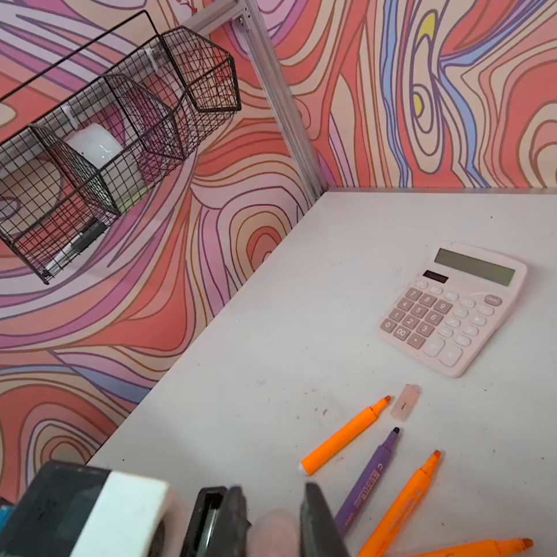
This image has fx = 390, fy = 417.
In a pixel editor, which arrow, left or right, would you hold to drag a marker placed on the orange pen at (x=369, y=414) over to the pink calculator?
right

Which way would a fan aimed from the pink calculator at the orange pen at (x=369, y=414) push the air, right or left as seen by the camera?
left

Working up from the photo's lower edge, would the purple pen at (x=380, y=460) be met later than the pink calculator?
no

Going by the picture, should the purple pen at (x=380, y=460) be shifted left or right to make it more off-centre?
right

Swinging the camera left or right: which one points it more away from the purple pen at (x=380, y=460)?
left

